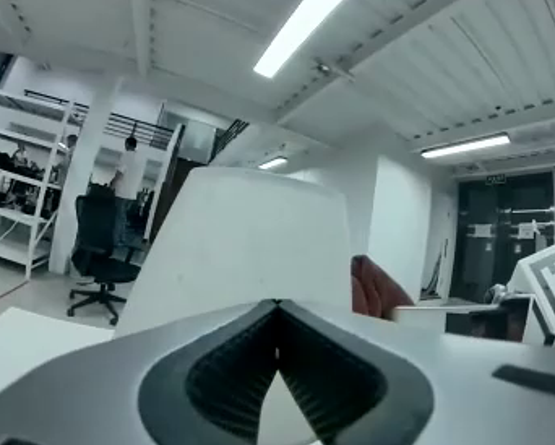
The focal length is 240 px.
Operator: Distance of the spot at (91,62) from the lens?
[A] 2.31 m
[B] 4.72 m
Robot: [A]
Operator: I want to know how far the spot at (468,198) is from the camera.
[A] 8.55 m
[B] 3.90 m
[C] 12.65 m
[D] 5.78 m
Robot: [B]
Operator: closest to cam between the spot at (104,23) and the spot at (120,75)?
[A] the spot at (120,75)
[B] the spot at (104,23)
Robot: [B]
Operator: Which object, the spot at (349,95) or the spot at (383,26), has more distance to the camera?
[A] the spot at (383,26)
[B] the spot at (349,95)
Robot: [B]
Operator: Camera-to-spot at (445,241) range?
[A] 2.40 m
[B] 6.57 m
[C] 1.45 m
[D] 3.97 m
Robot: [D]
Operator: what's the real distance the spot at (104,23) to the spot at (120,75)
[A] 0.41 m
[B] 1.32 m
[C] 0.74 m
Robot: [C]
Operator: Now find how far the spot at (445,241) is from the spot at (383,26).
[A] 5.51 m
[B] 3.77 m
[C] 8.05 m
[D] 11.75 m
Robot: [B]
